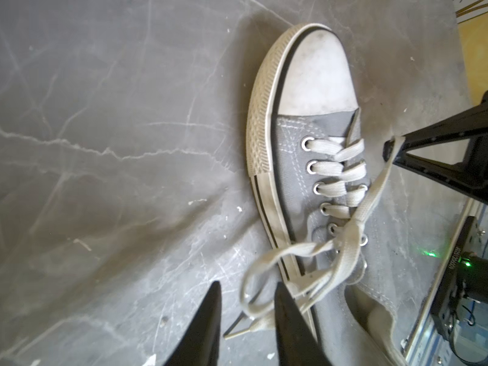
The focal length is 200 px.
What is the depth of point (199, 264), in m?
0.132
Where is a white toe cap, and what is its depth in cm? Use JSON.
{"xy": [317, 88], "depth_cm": 12.5}
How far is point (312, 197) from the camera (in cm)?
13.8
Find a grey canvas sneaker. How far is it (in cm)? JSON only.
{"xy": [317, 199], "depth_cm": 13.9}
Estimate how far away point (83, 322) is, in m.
0.103
